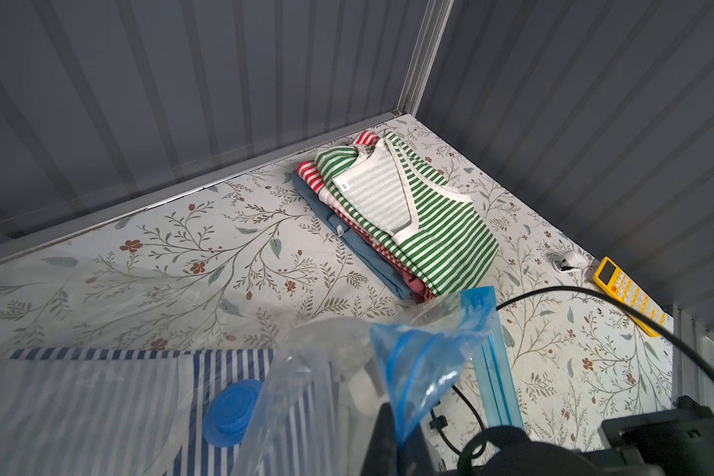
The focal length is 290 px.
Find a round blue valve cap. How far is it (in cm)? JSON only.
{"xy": [233, 412], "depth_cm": 25.7}
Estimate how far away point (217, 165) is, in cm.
45.2
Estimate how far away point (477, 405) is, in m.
0.344
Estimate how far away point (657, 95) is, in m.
0.466
